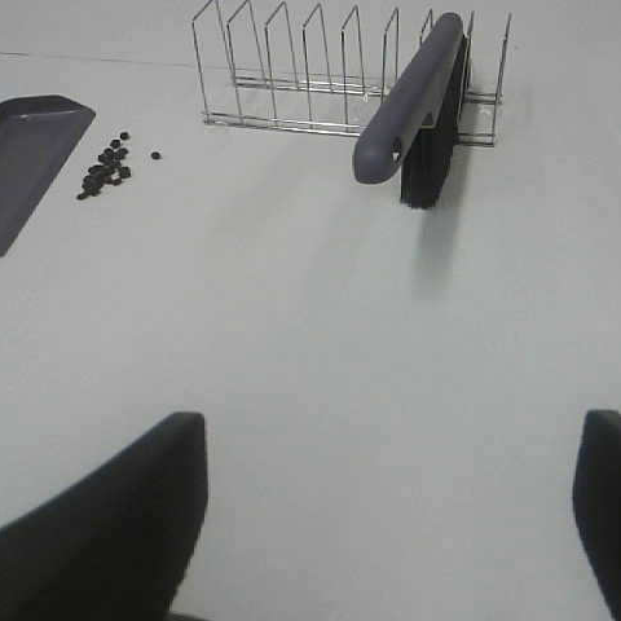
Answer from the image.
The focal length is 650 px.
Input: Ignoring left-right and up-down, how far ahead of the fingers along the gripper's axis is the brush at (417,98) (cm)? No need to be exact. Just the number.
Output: 35
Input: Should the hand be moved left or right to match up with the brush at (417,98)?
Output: right
